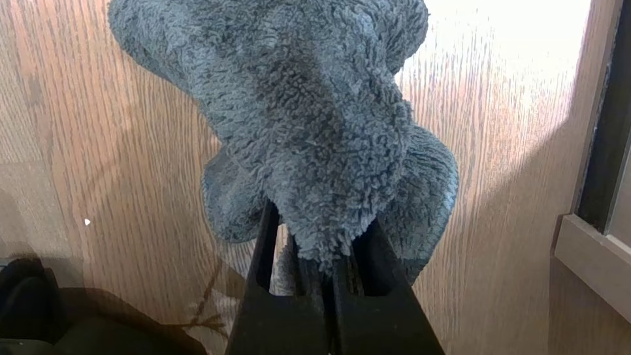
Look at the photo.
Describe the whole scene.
A fuzzy blue-grey cloth is pinched between the black jaws of a gripper at the bottom of the view. Beneath it is a light brown wood-grain surface with bright light at the upper right and some shadows. A dark strip and a pale edge run along the right side.
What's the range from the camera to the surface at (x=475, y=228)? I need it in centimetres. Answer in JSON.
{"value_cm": 50.0}
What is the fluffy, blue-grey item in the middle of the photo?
It looks like a soft, fuzzy cloth or towel.
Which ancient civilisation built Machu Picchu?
The Inca
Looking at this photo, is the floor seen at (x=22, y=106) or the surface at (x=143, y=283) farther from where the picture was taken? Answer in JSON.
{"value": "surface at (x=143, y=283)"}
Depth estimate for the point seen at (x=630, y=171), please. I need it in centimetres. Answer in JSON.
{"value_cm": 40.7}
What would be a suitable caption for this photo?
A black gripper holds a fluffy grey cloth above a wood-grain surface.
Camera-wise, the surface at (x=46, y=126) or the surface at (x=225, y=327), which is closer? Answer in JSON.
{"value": "surface at (x=46, y=126)"}
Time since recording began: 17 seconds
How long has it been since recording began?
It has been 17 seconds since recording began.
